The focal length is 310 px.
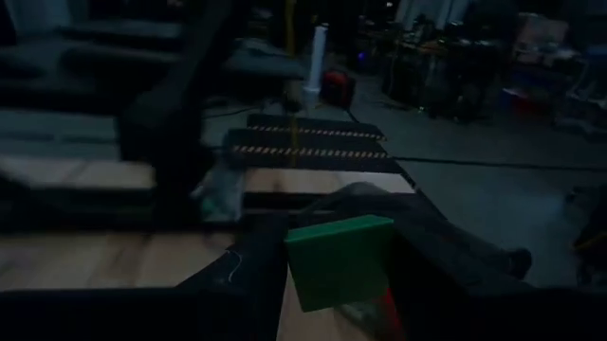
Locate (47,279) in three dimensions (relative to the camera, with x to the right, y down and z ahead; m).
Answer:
(-0.264, 0.110, 0.312)

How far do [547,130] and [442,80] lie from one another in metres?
1.771

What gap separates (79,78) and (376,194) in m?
0.696

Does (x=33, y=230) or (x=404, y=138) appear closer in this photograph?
(x=33, y=230)

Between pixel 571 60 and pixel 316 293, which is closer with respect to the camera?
pixel 316 293

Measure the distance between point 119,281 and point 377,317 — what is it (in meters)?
0.265

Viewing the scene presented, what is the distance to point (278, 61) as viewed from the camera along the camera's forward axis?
799 mm

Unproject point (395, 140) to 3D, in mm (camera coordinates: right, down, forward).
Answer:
(949, -333, 3284)

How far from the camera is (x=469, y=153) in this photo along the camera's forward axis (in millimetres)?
3230

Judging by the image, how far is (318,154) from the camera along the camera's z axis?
268.8 centimetres

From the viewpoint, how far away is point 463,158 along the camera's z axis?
3.104 metres

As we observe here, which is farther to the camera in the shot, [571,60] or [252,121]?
[571,60]

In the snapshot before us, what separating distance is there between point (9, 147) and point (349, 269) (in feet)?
2.247

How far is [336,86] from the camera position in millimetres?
4106

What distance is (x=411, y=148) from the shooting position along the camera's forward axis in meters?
3.148

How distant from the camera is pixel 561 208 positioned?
2.462 m

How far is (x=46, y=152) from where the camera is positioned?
0.532 metres

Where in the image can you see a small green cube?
(340,260)
